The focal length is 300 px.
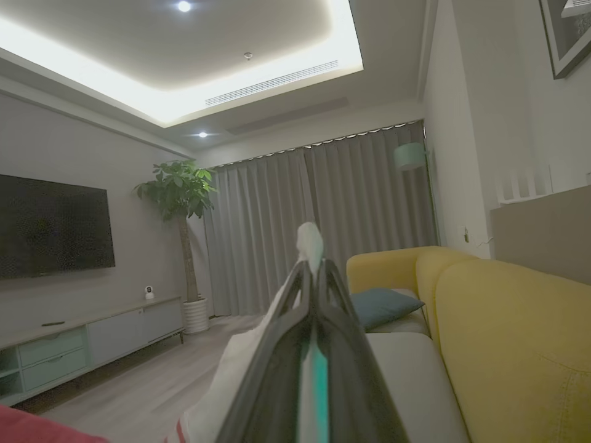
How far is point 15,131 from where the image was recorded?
235.7cm

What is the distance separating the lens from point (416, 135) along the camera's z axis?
3.522 metres

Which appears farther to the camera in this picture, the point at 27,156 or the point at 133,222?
the point at 133,222

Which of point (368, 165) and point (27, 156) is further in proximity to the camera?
point (368, 165)

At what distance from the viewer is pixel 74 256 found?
249.9 centimetres

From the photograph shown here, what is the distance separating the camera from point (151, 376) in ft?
7.396

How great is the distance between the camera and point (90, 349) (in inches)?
85.53

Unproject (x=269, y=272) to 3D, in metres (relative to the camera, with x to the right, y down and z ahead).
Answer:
(-0.336, 0.684, 4.013)

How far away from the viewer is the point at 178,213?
3566 mm

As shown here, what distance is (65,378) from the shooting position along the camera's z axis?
1990mm

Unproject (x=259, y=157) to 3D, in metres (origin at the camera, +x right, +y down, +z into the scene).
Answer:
(-0.468, -0.843, 4.117)

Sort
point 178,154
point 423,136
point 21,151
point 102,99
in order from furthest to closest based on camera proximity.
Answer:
point 178,154, point 423,136, point 102,99, point 21,151

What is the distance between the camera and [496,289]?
2.247 feet

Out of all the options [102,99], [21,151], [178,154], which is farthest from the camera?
[178,154]

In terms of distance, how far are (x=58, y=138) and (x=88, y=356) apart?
181.6 cm

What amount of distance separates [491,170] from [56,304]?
3119 millimetres

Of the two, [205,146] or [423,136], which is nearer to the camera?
[423,136]

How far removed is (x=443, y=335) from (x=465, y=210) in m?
1.089

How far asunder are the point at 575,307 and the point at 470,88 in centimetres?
146.9

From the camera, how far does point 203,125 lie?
3.743 metres

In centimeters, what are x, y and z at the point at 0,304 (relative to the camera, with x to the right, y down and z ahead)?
(-199.2, 55.8, 204.2)

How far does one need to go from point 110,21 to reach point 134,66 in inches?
20.87

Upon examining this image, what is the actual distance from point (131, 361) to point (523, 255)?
3062mm
